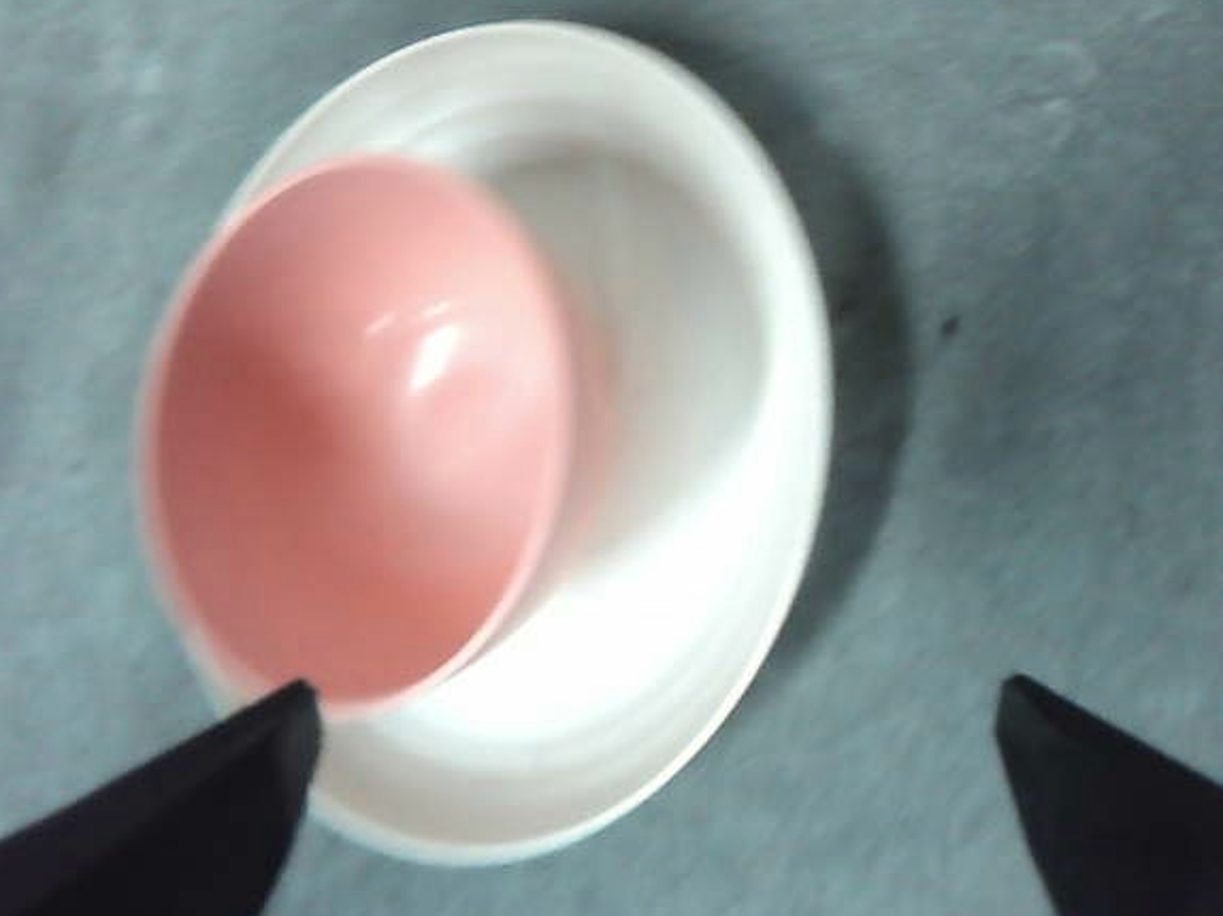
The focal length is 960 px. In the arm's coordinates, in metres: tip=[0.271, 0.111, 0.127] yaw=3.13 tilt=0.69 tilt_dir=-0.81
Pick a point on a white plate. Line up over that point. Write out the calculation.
White plate: pixel (655, 203)
Spot straight below the gripper: (890, 659)
Offset right in the picture ~ -0.056 m
Offset up in the picture ~ 0.111 m
Picture right, in the arm's axes = (cos(yaw), sin(yaw)) = (cos(3.13), sin(3.13)) = (-1.000, 0.012)
Picture up, in the arm's axes = (-sin(yaw), cos(yaw)) = (-0.012, -1.000)
Move = offset right * picture right + offset up * picture up = -0.056 * (-1.000, 0.012) + 0.111 * (-0.012, -1.000) = (0.055, -0.112) m
New position = tip + move = (0.271, 0.111) + (0.055, -0.112) = (0.326, -0.001) m
Length of the move = sqrt(0.055**2 + (-0.112)**2) = 0.125 m
Lined up to begin with (within 0.02 m)? 0.125 >= 0.02, so no
